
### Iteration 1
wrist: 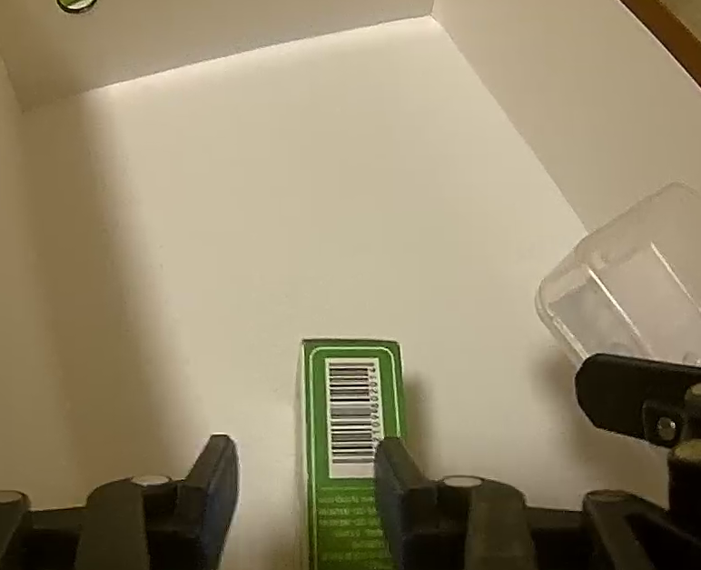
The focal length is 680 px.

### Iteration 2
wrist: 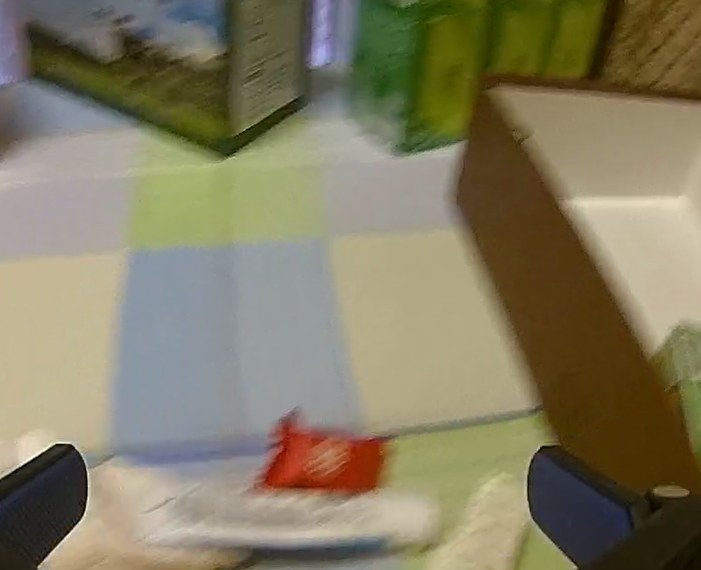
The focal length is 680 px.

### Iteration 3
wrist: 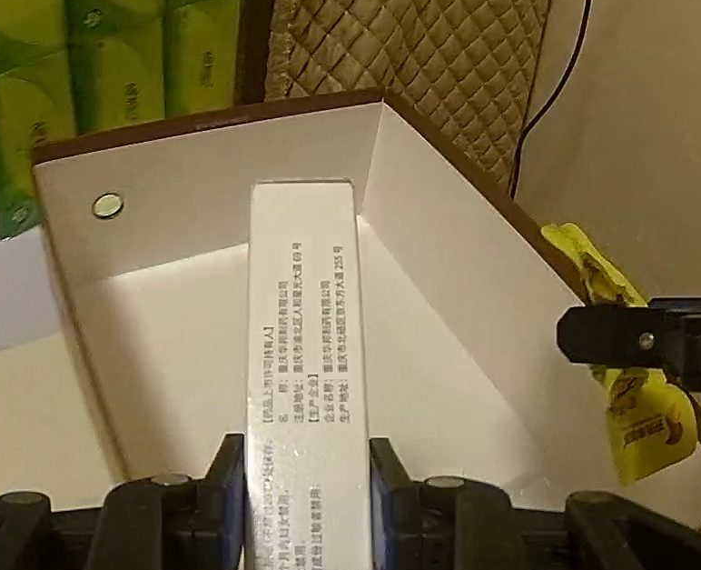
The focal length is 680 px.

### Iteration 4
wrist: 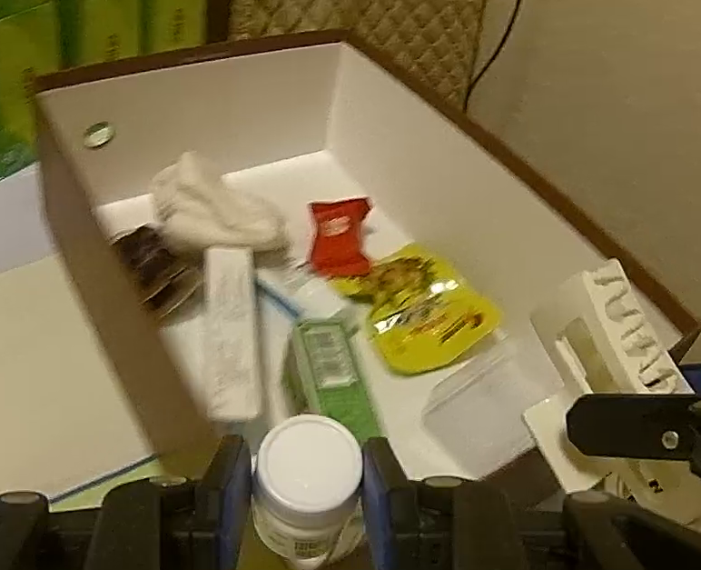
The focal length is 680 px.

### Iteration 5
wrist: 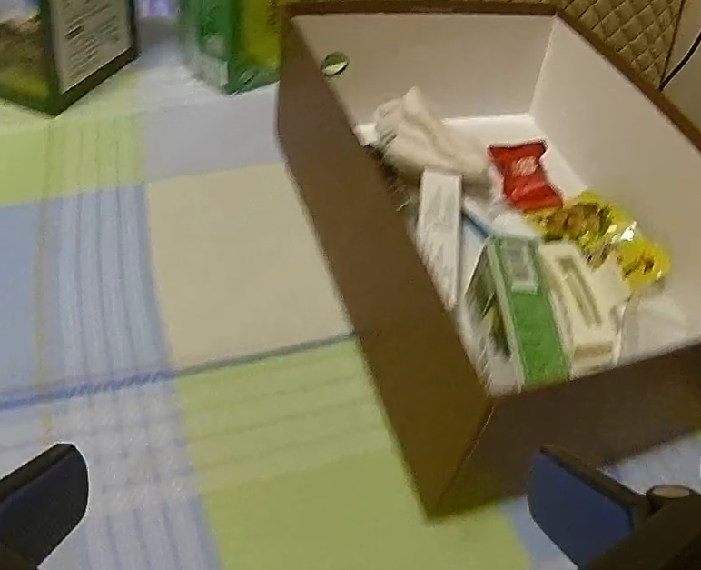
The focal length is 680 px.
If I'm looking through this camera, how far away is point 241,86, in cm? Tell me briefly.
Around 58.0 centimetres.
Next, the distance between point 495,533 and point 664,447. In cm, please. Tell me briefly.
Somewhere around 13.0 centimetres.
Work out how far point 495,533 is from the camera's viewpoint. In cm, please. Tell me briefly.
Roughly 33.3 centimetres.
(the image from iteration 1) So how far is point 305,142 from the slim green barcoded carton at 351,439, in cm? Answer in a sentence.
It's about 17.5 centimetres.
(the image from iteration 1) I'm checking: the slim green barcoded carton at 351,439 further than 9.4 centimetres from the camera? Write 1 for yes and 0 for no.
1
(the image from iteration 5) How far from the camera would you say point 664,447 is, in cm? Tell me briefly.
Maybe 37.9 centimetres.
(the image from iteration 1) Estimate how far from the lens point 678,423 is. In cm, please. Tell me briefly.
Roughly 12.9 centimetres from the viewpoint.
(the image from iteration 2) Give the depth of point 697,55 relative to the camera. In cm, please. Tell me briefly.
Roughly 72.4 centimetres.
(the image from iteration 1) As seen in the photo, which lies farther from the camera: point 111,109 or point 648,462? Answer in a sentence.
Point 111,109 lies farther out.
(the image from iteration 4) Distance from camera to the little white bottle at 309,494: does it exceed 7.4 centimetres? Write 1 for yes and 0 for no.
1
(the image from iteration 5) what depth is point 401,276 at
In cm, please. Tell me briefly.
31.9 centimetres, roughly.
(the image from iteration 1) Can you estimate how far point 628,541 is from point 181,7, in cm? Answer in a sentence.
That's roughly 31.0 centimetres.
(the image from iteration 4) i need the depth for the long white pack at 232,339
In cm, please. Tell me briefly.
Close to 36.1 centimetres.
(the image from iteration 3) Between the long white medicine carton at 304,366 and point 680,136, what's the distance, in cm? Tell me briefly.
Straight line: 72.2 centimetres.
